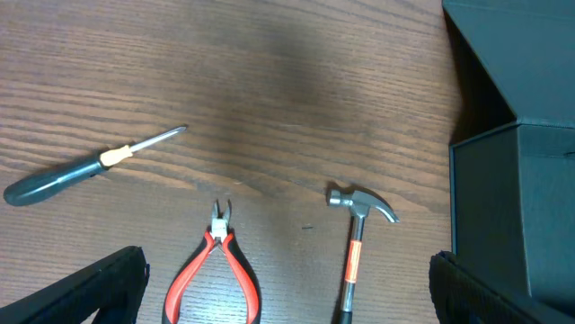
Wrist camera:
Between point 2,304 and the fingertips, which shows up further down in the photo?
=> Point 2,304.
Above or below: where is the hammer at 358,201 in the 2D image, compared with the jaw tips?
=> Above.
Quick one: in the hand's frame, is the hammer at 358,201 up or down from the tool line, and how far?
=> 7.6 cm down.
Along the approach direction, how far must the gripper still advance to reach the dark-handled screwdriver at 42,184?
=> Approximately 13.0 cm.
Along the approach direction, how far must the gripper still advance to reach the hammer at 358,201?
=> Approximately 15.2 cm.
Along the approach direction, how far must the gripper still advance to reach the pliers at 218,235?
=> Approximately 12.5 cm.
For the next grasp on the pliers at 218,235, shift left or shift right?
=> Left.
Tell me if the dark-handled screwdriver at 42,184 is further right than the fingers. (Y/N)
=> N.
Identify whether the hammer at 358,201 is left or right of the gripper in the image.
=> Right.
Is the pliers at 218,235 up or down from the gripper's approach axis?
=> Down.
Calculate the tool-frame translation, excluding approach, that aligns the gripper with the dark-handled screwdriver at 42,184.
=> 19.9 cm to the left, 4.7 cm down.
